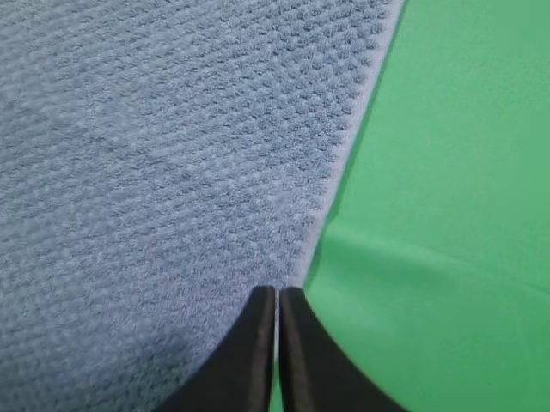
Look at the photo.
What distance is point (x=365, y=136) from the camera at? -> 23 centimeters
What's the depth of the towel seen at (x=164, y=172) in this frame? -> 24 centimeters
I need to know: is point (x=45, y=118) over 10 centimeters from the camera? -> yes
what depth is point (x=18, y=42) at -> 25 centimeters
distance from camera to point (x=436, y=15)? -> 23 centimeters
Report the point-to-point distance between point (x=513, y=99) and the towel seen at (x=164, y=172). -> 19 centimeters
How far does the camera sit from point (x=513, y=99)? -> 22 centimeters
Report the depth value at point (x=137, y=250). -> 24 centimeters
